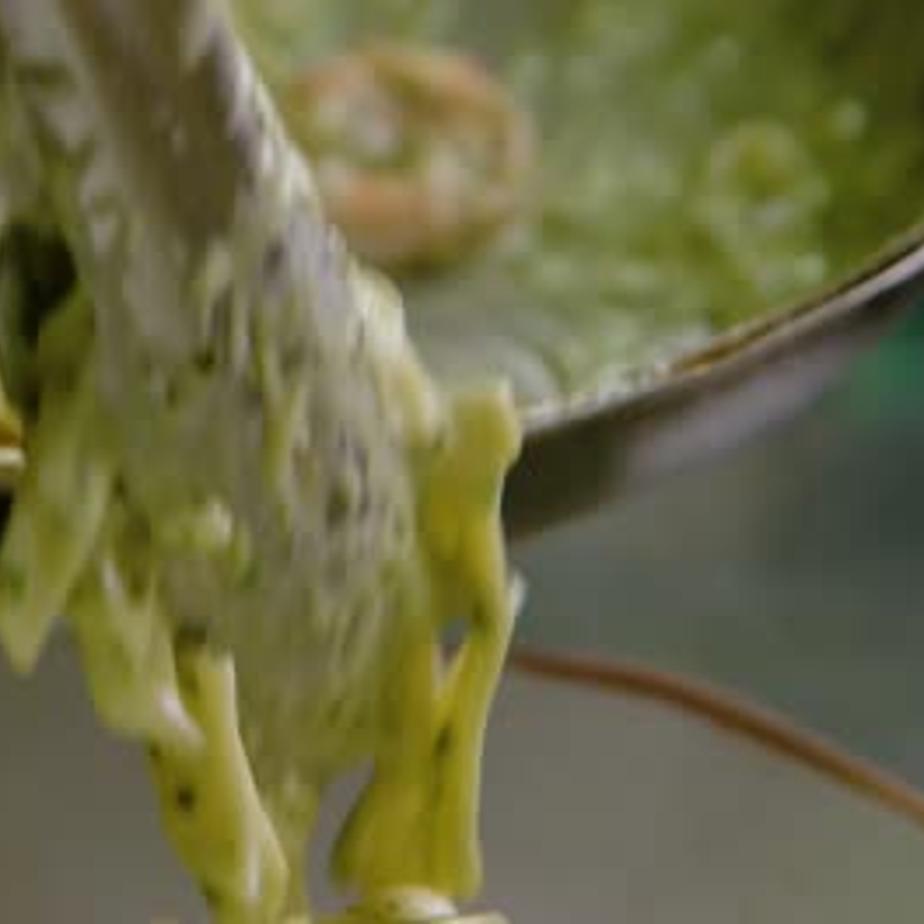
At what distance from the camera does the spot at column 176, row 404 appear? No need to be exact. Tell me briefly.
About 40 cm.

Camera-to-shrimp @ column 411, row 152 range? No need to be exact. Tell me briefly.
That's 59 cm.

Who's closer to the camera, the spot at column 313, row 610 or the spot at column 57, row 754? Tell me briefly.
The spot at column 313, row 610 is nearer.

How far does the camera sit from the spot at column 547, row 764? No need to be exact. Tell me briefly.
Around 50 cm.

